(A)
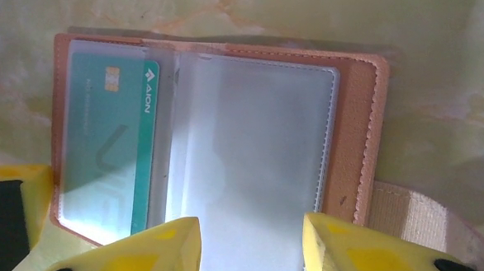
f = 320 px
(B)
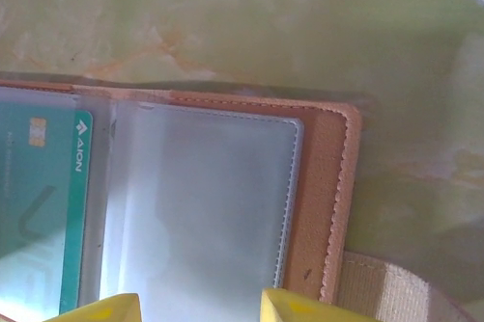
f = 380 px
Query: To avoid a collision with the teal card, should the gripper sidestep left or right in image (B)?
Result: right
